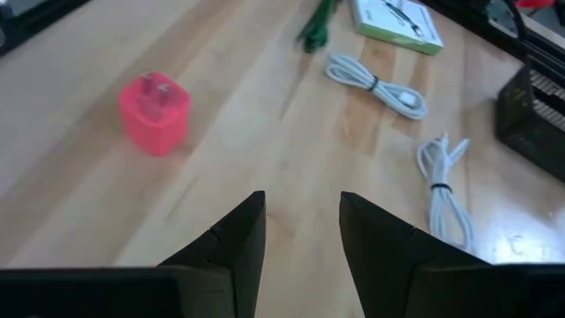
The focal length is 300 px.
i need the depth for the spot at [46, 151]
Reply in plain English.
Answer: The z-distance from the camera to the spot at [46, 151] is 17.7cm.
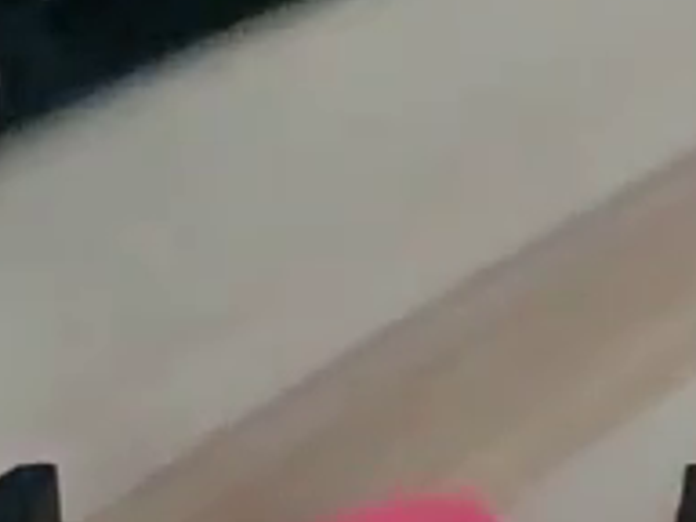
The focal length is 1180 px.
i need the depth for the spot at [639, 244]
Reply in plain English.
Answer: The z-distance from the camera to the spot at [639, 244] is 20.6cm.
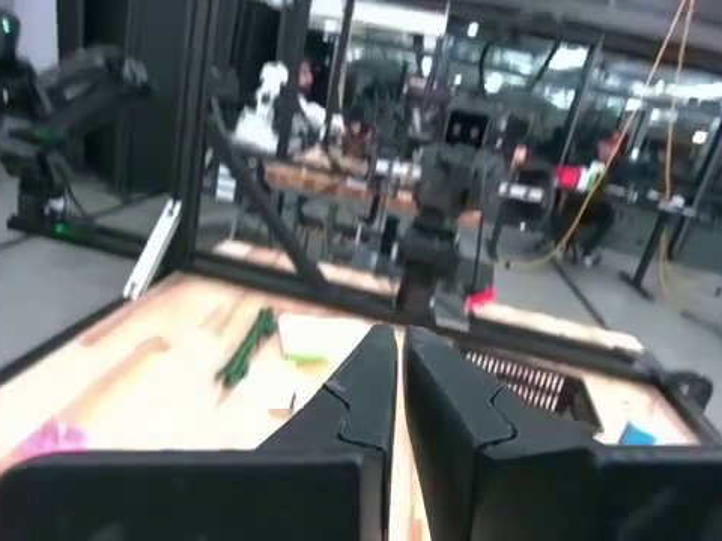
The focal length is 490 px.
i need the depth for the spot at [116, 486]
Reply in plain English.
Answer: The z-distance from the camera to the spot at [116, 486] is 3.4cm.
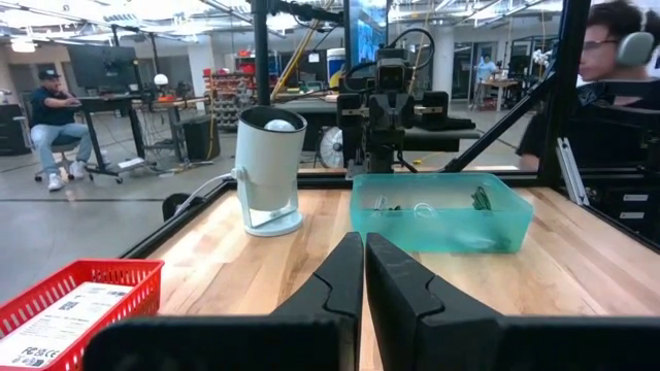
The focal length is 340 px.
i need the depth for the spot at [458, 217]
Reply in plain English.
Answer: The z-distance from the camera to the spot at [458, 217] is 58.3cm.
